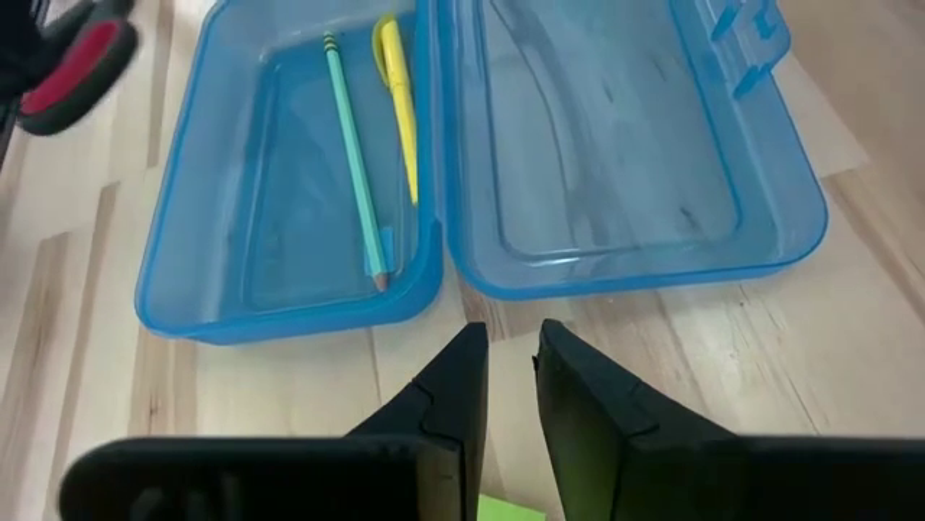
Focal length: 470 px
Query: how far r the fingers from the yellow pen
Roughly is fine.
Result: 9 inches
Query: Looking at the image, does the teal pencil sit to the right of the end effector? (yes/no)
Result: no
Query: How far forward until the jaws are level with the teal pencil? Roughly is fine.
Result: 7 inches
